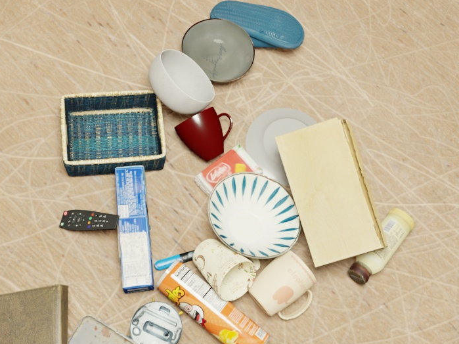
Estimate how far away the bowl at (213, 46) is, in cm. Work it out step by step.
Endpoints: (194, 24), (244, 75)
Physical size ≈ 14.9 cm
Apparent size = √((244 - 194)² + (75 - 24)²) = 71 px
Focal length ≈ 600 px
Depth = focal length · physical size / apparent size = 600 · 14.9 / 71 = 125.9 cm
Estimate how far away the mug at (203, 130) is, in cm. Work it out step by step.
Endpoints: (185, 145), (230, 116)
Physical size ≈ 10.4 cm
Apparent size = √((230 - 185)² + (145 - 116)²) = 54 px
Depth = focal length · physical size / apparent size = 600 · 10.4 / 54 = 115.6 cm
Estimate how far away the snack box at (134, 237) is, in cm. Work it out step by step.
Endpoints: (127, 166), (138, 290)
Physical size ≈ 22.7 cm
Apparent size = √((138 - 127)² + (290 - 166)²) = 124 px
Depth = focal length · physical size / apparent size = 600 · 22.7 / 124 = 109.8 cm
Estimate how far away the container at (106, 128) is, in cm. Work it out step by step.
Endpoints: (60, 133), (164, 133)
Physical size ≈ 19.7 cm
Apparent size = 164 - 60 = 104 px
Depth = focal length · physical size / apparent size = 600 · 19.7 / 104 = 113.7 cm
